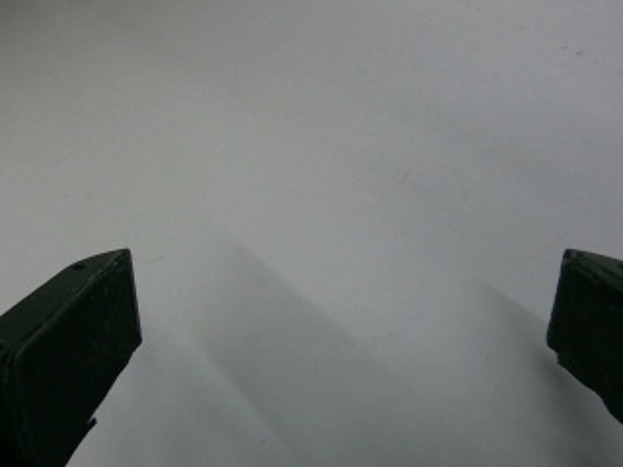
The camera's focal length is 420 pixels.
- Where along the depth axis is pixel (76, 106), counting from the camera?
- That's 16.7cm.
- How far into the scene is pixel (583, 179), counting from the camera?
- The camera is 12.7cm from pixel (583, 179).
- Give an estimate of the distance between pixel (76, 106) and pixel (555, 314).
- It comes to 17.9cm.
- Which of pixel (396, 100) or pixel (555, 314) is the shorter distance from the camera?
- Pixel (555, 314), I think.
